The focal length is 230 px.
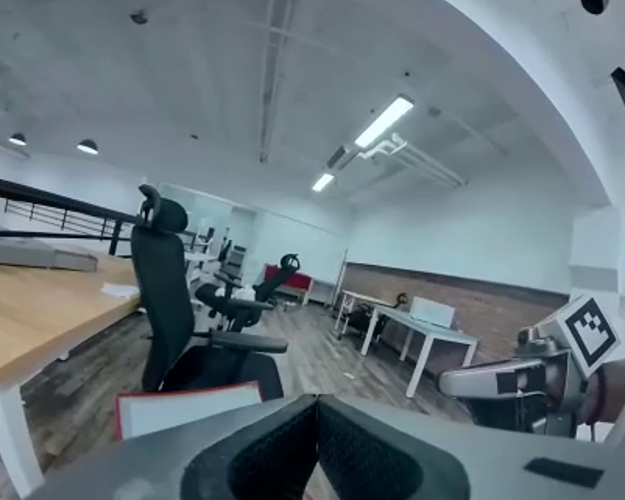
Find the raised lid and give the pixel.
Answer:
[190,411]

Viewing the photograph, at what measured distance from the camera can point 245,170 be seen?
5.93 metres

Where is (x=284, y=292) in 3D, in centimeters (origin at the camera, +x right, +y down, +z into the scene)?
(-72.2, 107.4, 596.0)

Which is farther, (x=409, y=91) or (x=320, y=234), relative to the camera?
(x=320, y=234)

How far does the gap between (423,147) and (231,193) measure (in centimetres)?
451.0

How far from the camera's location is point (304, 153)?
5.11 metres

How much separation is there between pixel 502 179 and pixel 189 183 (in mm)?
6344

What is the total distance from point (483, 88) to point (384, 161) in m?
2.32

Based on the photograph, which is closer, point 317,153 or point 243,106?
point 243,106

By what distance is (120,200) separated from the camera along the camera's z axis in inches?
196.79

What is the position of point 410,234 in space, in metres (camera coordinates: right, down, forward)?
(1.722, -0.298, 4.011)

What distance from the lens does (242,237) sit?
6374mm

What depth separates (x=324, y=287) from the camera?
6153mm

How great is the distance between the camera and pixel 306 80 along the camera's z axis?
9.696 feet

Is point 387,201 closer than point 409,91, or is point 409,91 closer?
point 409,91

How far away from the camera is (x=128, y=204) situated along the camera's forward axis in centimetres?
507.5

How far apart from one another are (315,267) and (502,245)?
14.372ft

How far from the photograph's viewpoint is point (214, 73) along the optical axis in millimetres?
3197
